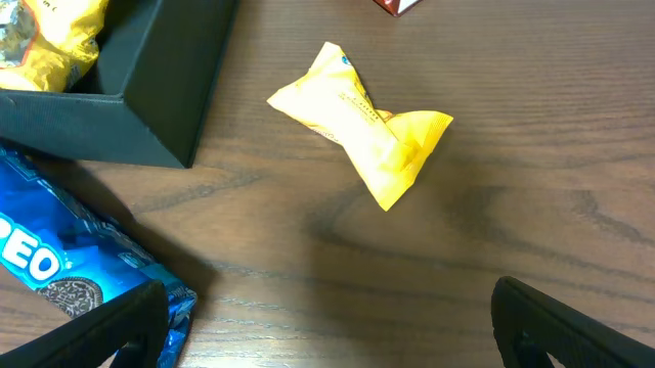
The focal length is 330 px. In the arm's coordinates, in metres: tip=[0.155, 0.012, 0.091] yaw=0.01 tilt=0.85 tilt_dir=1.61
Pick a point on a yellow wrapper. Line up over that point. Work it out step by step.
Yellow wrapper: at (387, 141)
Spot straight below the gripper: (329, 317)
Error right in the picture ≈ 0.033 m
Error up in the picture ≈ 0.090 m
Picture right, in the arm's axes = (cos(yaw), sin(yaw)) = (cos(0.01), sin(0.01)) = (1.000, 0.010)
Picture up, in the arm's axes = (-sin(yaw), cos(yaw)) = (-0.010, 1.000)
Move = error right × picture right + error up × picture up = 0.033 × (1.000, 0.010) + 0.090 × (-0.010, 1.000) = (0.032, 0.090) m
Goal = tip + move = (0.155, 0.012) + (0.032, 0.090) = (0.187, 0.102) m
Distance to move = √(0.032² + 0.090²) = 0.096 m
Lined up to begin with (within 0.02 m)? 0.096 ≥ 0.02, so no
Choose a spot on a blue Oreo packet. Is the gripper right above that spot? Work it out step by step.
Blue Oreo packet: at (64, 246)
Spot straight below the gripper: (329, 317)
Error right in the picture ≈ -0.134 m
Error up in the picture ≈ 0.029 m
Picture right, in the arm's axes = (cos(yaw), sin(yaw)) = (cos(0.01), sin(0.01)) = (1.000, 0.010)
Picture up, in the arm's axes = (-sin(yaw), cos(yaw)) = (-0.010, 1.000)
Move = error right × picture right + error up × picture up = -0.134 × (1.000, 0.010) + 0.029 × (-0.010, 1.000) = (-0.134, 0.028) m
Goal = tip + move = (0.155, 0.012) + (-0.134, 0.028) = (0.021, 0.040) m
Distance to move = √((-0.134)² + 0.028²) = 0.137 m
Lined up (within 0.02 m)? 0.137 ≥ 0.02, so no
